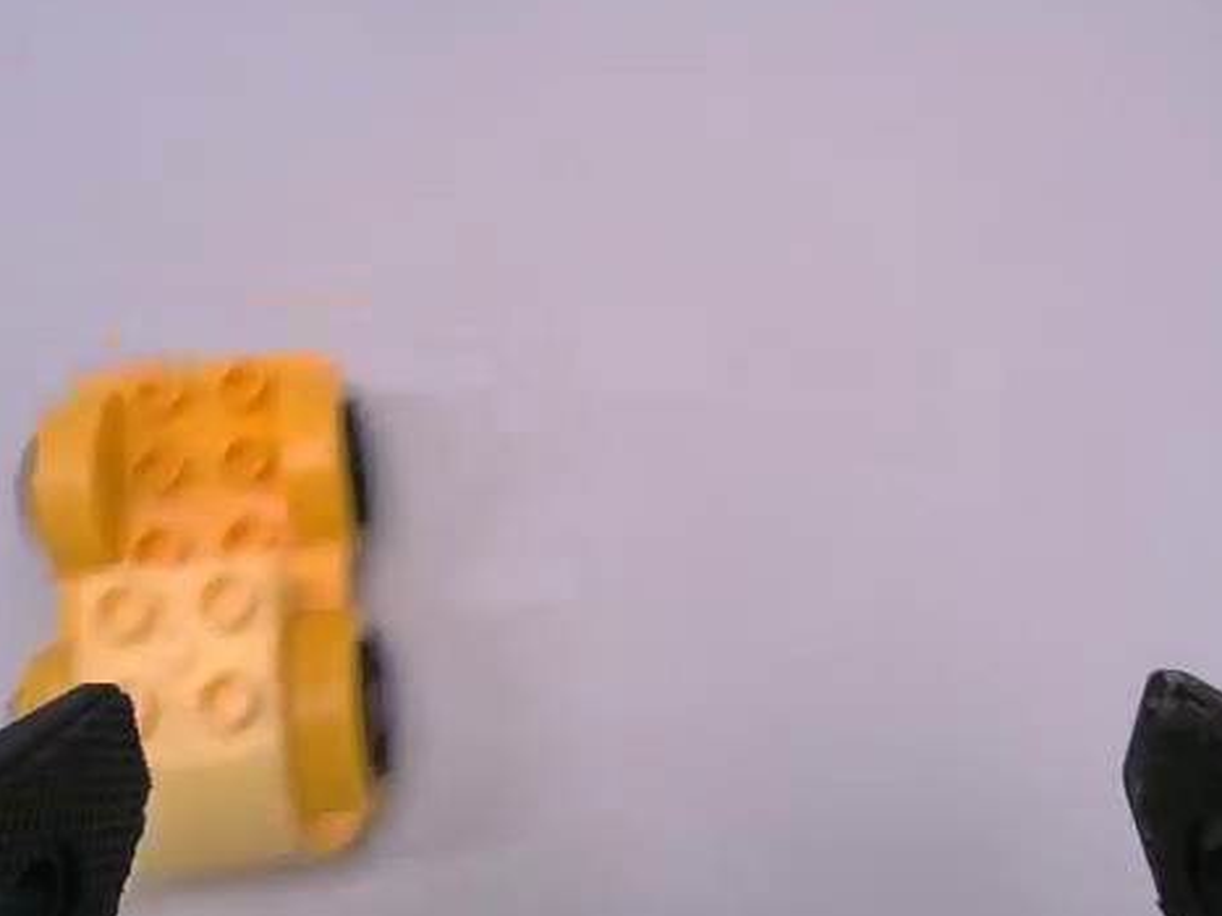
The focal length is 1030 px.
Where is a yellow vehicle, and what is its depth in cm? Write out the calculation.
Location: (189, 490)
Opposite edges: (170, 364), (216, 872)
Size in the image = sqrt((216 - 170)^2 + (872 - 364)^2) = 510 px
Real size ≈ 9.0 cm
Depth = focal length * real size / size in the image = 1030 * 9.0 / 510 = 18.2 cm
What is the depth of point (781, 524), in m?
0.225
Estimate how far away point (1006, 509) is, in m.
0.232
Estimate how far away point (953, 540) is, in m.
0.228
